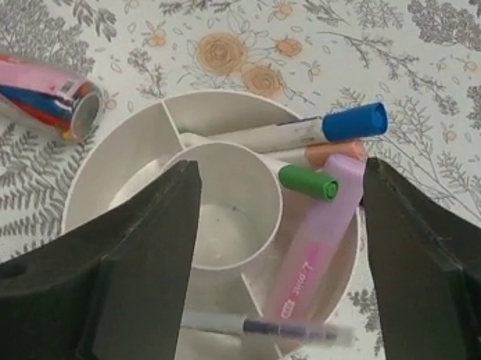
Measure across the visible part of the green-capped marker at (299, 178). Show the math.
True size ≈ 3.1 cm
Endpoints: (279, 171), (337, 192)
Apparent size = sqrt((337 - 279)^2 + (192 - 171)^2) = 62 px
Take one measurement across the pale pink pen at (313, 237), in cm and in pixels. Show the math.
True size ≈ 2.2 cm
Endpoints: (298, 231), (337, 248)
Apparent size = sqrt((337 - 298)^2 + (248 - 231)^2) = 43 px
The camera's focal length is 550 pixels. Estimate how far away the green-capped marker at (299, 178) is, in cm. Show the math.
Depth = focal length * true size / apparent size = 550 * 3.1 / 62 = 27.5 cm
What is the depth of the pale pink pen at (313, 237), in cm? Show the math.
Depth = focal length * true size / apparent size = 550 * 2.2 / 43 = 28.1 cm
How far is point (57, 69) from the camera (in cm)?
36.5
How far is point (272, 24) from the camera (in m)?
0.454
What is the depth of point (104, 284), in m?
0.075
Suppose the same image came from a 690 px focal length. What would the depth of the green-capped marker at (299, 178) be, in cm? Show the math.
Depth = focal length * true size / apparent size = 690 * 3.1 / 62 = 34.5 cm
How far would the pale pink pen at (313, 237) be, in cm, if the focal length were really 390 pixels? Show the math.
Depth = focal length * true size / apparent size = 390 * 2.2 / 43 = 20.0 cm
